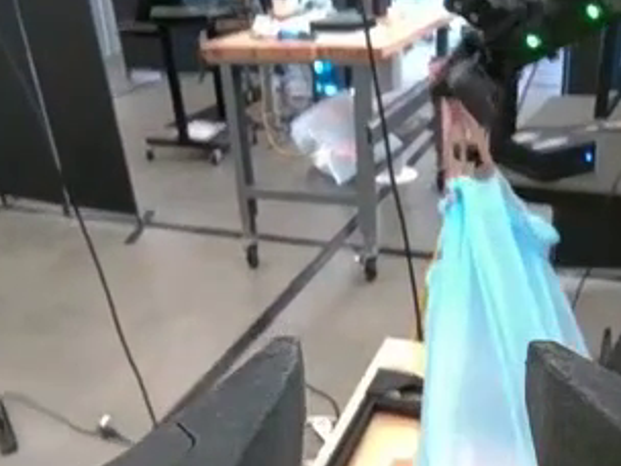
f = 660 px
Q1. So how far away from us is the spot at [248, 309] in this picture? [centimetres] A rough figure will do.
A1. 277cm

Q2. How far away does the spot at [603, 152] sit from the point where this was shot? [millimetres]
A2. 1150mm

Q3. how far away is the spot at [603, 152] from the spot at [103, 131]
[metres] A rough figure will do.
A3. 2.92m

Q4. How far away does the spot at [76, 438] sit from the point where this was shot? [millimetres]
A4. 2150mm

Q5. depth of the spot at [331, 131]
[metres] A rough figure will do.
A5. 2.93m

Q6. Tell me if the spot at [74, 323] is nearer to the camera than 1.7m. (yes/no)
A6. no

